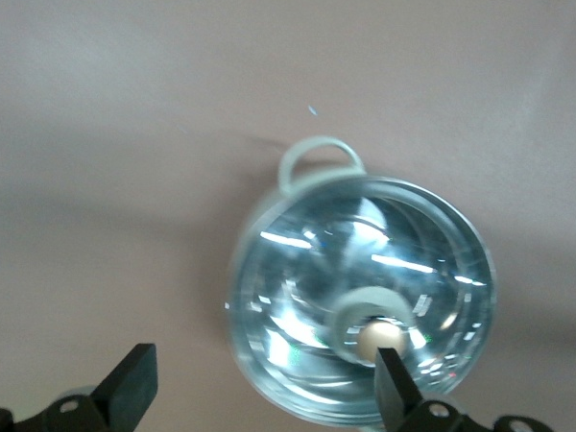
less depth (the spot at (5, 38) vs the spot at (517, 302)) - The spot at (5, 38).
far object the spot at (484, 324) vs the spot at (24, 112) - The spot at (24, 112).
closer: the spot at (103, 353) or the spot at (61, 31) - The spot at (61, 31).
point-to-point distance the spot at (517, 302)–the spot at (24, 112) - 64.5 cm.
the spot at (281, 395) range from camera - 34.4 cm.
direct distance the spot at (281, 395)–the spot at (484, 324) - 20.5 cm.
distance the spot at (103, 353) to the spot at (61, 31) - 38.7 cm.
